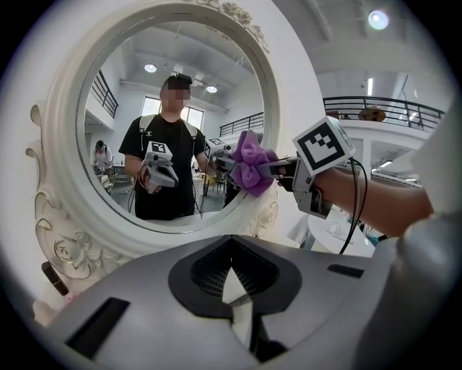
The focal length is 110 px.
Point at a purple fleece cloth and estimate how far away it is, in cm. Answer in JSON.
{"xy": [249, 155], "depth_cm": 25.3}
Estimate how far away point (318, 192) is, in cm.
16.3
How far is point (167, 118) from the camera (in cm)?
53.6
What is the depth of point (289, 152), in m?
0.367
